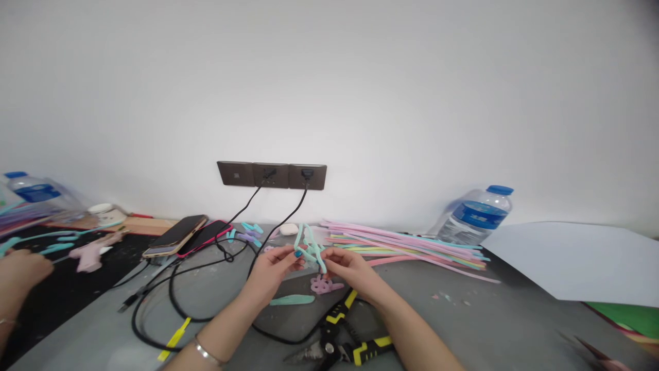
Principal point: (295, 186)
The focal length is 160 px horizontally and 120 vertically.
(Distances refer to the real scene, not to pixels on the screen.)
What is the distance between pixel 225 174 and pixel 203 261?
10.89 inches

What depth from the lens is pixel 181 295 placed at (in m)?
0.308

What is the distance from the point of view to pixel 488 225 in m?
0.327

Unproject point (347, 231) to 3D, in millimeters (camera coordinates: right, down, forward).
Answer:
(134, 154, 410)

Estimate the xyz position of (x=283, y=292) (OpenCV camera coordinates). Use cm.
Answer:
(-2.1, 27.2, 31.0)

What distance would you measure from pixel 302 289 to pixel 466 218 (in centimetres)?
40.0

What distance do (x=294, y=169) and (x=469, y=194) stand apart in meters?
0.399

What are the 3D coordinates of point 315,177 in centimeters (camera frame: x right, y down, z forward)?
(4.8, -2.8, 36.9)

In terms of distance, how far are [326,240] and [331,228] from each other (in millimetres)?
49

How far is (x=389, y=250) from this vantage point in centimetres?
36.5

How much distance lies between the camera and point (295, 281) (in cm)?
32.6

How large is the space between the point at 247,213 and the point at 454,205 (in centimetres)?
53.8

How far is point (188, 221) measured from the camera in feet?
1.581

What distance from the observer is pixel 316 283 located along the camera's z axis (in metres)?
0.314

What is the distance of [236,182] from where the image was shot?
1.325 ft

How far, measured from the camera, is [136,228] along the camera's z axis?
1.653ft

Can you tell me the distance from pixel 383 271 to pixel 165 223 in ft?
2.137

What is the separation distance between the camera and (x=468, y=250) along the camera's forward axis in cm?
33.4
